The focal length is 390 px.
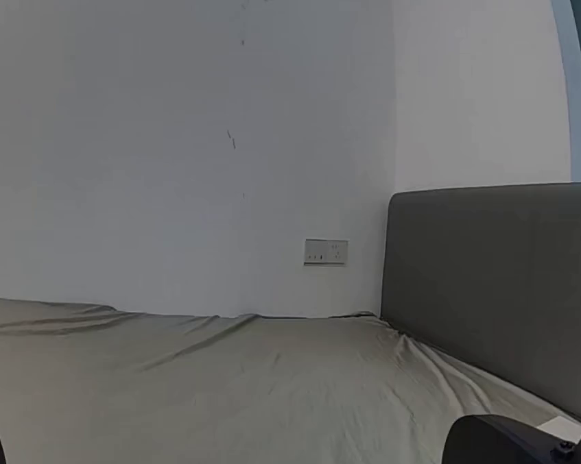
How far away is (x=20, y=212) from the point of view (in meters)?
1.160

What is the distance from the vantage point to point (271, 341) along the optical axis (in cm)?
115.5

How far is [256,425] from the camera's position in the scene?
65.4 centimetres

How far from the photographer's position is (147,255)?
1310mm

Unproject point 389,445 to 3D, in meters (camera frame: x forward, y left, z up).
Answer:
(0.612, -0.186, -0.372)

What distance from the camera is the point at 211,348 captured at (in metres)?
1.041

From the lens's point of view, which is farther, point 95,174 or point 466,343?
point 95,174

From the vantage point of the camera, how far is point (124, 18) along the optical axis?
1228 mm

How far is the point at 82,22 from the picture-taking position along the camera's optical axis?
1.180 metres

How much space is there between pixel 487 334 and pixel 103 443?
936 mm

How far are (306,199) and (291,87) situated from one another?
43.7 centimetres

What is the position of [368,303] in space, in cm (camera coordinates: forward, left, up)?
(157.5, -32.6, -29.4)

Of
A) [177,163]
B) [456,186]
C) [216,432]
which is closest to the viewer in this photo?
[216,432]

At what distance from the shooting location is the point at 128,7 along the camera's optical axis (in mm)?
1230

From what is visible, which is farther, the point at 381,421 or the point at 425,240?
the point at 425,240

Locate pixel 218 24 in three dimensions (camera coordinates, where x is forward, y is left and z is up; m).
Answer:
(1.338, 0.254, 0.798)

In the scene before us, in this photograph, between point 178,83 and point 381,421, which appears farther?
point 178,83

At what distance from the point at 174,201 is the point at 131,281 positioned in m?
0.329

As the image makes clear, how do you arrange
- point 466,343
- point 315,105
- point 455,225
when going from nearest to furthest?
point 466,343 → point 455,225 → point 315,105

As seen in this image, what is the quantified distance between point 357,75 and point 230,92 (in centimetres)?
53.8

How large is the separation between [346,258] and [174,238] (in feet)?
2.194

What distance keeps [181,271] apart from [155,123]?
1.784 ft

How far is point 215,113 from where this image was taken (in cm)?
135.4
